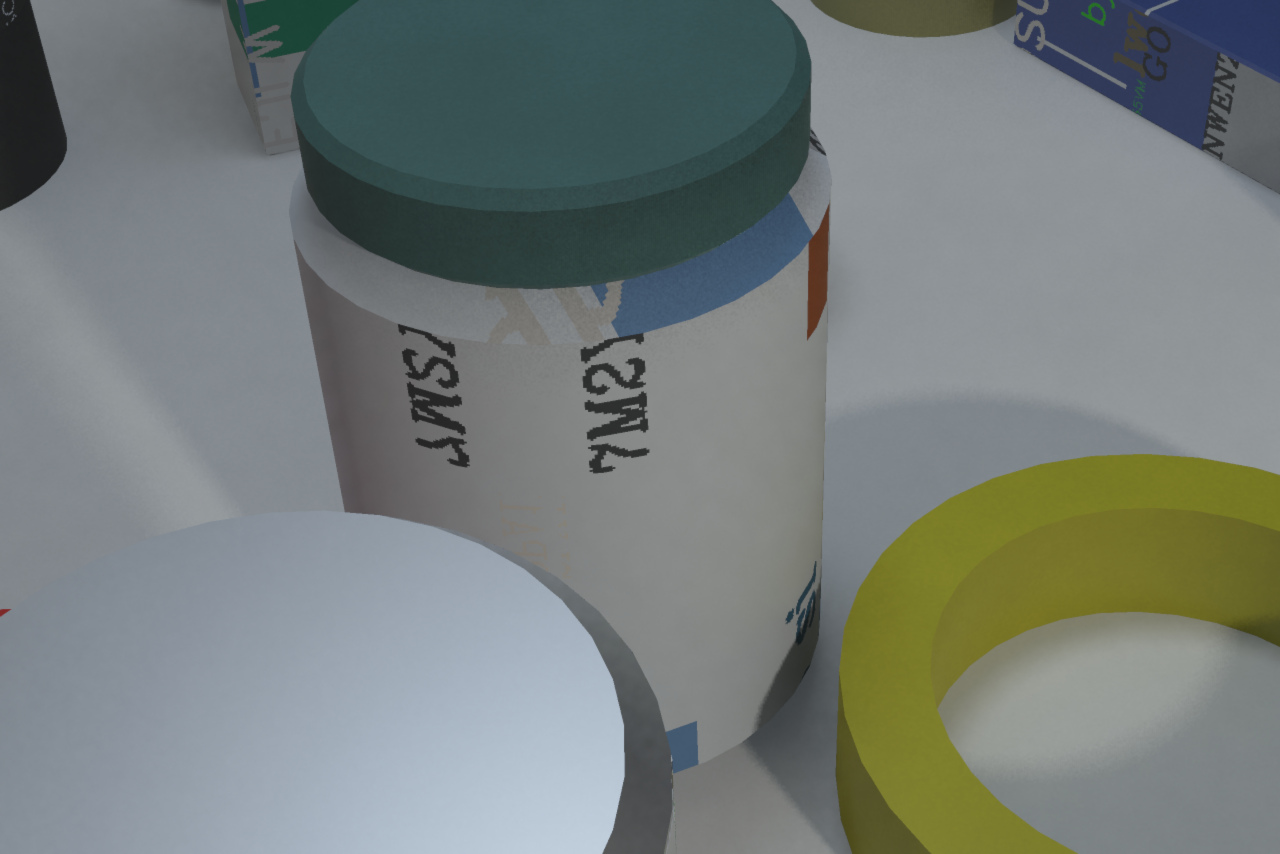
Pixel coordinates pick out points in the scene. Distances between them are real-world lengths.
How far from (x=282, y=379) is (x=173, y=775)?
22.8 centimetres

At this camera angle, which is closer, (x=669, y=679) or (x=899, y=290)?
(x=669, y=679)

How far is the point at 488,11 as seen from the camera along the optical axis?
0.270 meters

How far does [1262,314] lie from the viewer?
393mm

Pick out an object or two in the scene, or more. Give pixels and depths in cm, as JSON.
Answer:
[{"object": "jar", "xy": [585, 313], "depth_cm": 24.4}]

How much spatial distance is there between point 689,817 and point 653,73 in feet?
0.384

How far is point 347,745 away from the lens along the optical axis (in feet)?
0.556

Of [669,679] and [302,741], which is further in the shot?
[669,679]

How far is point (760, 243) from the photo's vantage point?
25.3 cm

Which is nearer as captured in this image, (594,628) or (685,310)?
(594,628)

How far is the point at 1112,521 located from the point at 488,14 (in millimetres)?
132

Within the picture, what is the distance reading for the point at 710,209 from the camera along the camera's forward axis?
0.794 ft

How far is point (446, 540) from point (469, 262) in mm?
60

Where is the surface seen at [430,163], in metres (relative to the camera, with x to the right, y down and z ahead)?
(-0.026, -0.033, 0.240)

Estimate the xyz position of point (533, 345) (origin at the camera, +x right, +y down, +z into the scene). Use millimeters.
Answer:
(-13, -10, 243)

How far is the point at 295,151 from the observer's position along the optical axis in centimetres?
45.8

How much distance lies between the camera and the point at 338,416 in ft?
0.902

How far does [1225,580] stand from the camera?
32.1cm
